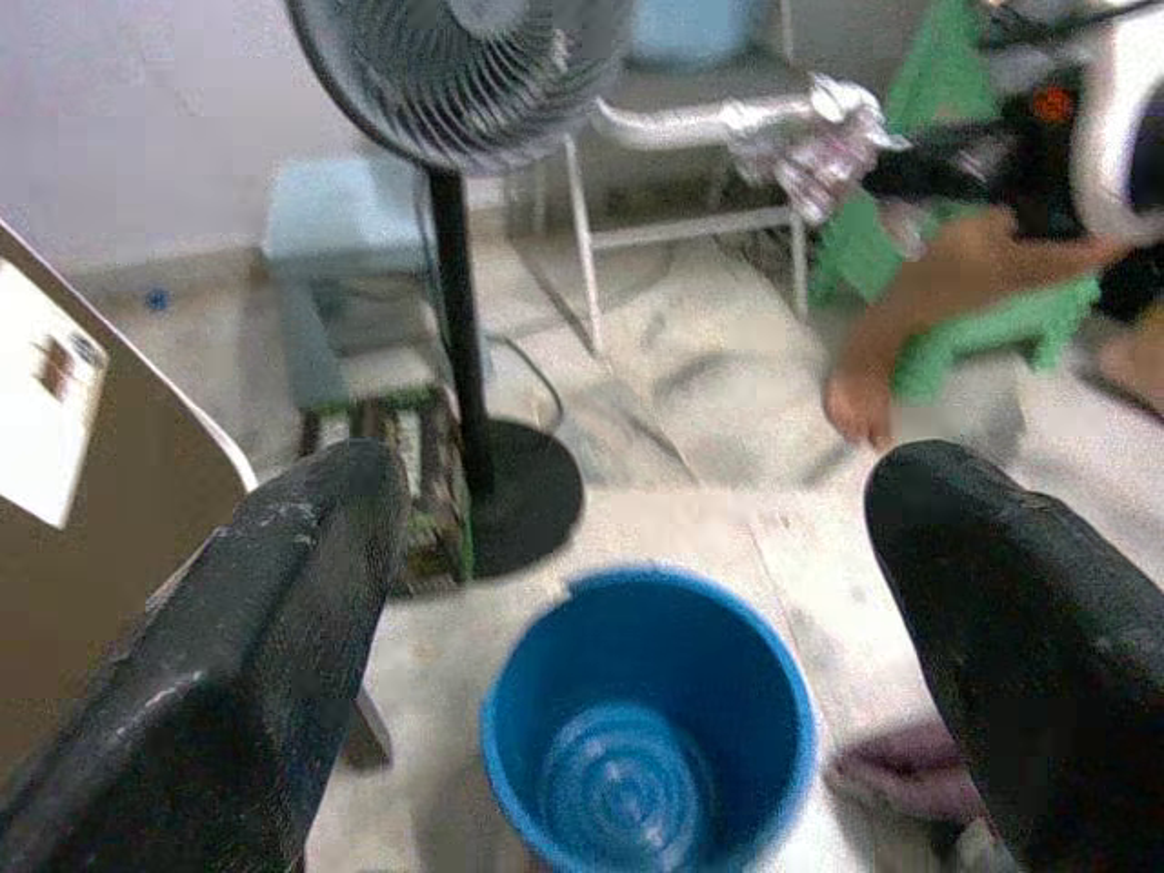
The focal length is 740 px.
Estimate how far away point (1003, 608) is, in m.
0.07
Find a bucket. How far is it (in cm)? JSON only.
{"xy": [648, 741], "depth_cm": 81.3}
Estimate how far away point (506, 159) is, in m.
0.58
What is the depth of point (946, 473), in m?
0.09
